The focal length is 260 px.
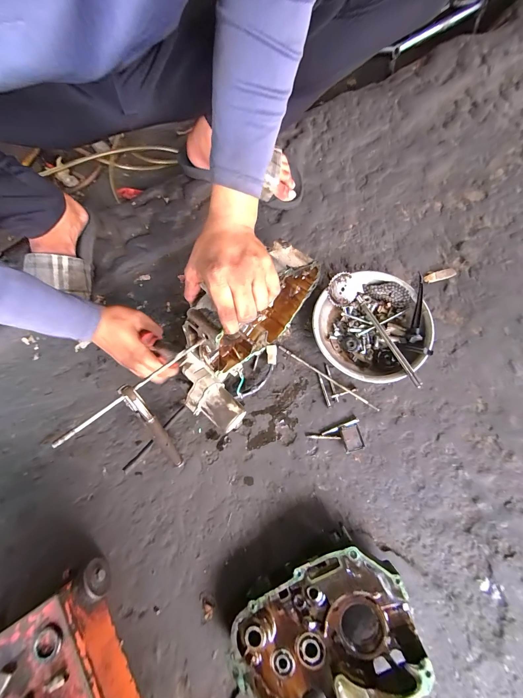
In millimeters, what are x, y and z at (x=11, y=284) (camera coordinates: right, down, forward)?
(-288, -74, 302)

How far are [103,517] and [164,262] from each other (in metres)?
0.478

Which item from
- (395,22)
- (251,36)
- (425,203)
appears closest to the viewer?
(251,36)

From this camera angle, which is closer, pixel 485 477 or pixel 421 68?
pixel 485 477

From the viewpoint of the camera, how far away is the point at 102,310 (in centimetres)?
36.2

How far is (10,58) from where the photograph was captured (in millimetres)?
161

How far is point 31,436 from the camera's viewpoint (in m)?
0.468

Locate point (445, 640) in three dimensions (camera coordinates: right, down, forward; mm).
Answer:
(261, 413, 372)

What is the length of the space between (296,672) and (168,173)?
113.9 cm

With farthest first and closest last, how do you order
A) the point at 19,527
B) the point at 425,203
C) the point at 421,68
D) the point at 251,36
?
the point at 421,68
the point at 425,203
the point at 19,527
the point at 251,36

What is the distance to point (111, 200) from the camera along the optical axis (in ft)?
2.802

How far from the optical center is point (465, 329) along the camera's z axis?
505 mm

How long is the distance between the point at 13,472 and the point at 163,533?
28.2 centimetres

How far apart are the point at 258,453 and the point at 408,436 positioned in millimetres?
263

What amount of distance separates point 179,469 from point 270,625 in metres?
0.248

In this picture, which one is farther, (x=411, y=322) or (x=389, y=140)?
(x=389, y=140)

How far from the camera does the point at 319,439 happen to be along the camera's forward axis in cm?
45.4

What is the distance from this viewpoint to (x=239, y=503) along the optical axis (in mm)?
434

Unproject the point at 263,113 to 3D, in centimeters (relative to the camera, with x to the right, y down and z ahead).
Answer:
(0.2, -23.7, 26.4)

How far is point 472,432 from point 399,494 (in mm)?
170

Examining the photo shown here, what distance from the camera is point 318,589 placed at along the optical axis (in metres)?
0.353

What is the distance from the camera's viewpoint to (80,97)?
0.345 m

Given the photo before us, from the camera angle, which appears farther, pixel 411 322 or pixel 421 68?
pixel 421 68
